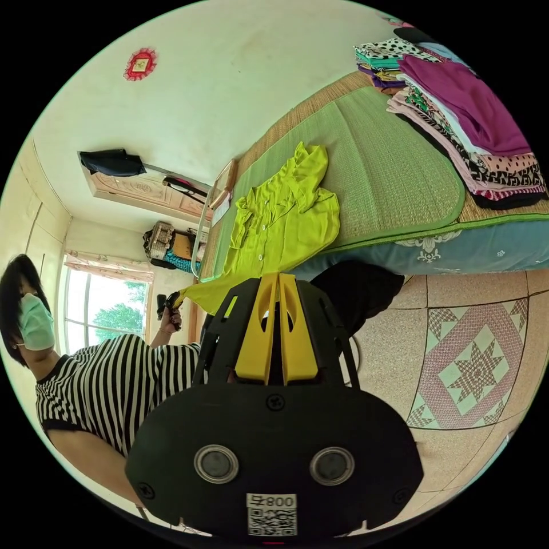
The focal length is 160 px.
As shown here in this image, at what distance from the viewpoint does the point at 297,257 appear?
18.11 inches

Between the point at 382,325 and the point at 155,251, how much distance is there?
289.4cm

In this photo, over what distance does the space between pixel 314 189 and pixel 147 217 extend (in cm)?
267.0

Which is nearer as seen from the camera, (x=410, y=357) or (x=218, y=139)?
(x=410, y=357)

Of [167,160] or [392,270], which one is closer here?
[392,270]

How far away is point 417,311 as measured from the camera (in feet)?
1.901

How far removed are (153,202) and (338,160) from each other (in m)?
2.416

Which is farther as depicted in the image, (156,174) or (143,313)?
(143,313)

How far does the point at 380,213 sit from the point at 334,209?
0.129m

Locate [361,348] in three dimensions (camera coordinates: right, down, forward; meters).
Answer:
(0.471, 0.388, 0.762)

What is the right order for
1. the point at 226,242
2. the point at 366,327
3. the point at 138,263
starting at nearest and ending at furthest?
the point at 366,327
the point at 226,242
the point at 138,263

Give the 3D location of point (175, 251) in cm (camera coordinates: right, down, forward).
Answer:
(-165.9, -44.4, 231.1)

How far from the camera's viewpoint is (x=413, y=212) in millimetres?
232

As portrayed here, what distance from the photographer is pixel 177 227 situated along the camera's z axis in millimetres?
2332

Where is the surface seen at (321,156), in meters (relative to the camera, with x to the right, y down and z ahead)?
(0.151, -0.403, 0.428)

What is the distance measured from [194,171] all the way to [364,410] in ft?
5.809

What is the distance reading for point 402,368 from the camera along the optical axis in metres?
0.567

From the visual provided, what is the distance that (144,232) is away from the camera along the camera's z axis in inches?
92.24

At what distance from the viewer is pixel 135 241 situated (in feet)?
7.453

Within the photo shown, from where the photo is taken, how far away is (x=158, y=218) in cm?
200.6

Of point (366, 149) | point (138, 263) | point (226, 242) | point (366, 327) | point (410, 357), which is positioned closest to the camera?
point (366, 149)

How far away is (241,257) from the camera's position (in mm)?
719

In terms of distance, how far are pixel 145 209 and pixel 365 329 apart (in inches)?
111.38
